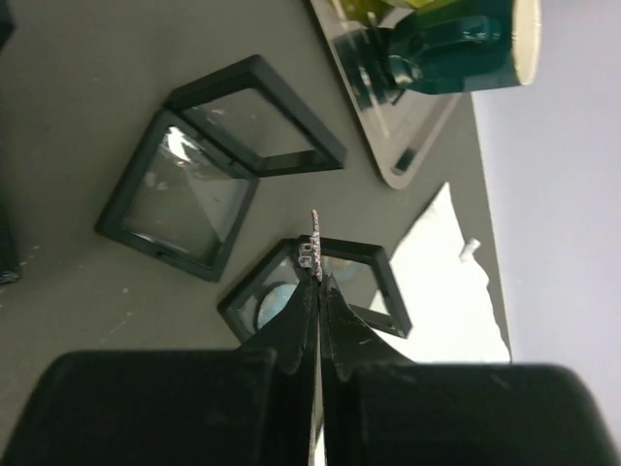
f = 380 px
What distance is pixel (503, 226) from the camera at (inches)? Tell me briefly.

Pixel (503, 226) sits 25.7in from the camera.

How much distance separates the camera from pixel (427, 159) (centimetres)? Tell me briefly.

In this image, the depth of pixel (427, 159) is roughly 42.5cm.

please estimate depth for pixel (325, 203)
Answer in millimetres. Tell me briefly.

The range from the camera to pixel (325, 203) is 294mm.

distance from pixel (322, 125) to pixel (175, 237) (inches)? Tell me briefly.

A string stretched from pixel (322, 125) to pixel (175, 237) would measure 3.6in.

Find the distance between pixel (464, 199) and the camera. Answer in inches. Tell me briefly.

Pixel (464, 199) has a depth from the camera of 20.2in.

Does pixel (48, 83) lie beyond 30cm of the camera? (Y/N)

N

